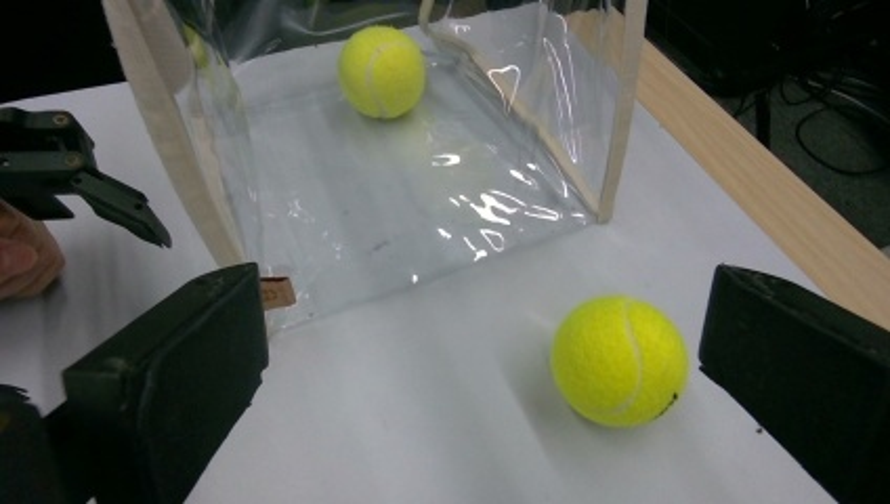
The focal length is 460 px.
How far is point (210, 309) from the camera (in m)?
0.064
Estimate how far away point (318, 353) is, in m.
0.263
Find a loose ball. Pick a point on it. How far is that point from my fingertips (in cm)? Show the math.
Where the fingertips would meet: pixel (480, 278), depth ≈ 11.2 cm
Loose ball: pixel (618, 358), depth ≈ 20.8 cm
Forward = object depth - fingertip depth = 20.8 - 11.2 = 9.6 cm
Right of the fingertips ≈ 7.1 cm
Down from the fingertips ≈ 4.2 cm
Distance = √(forward² + right² + down²) = √(9.6² + 7.1² + 4.2²) = 12.7 cm
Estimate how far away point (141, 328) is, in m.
0.060
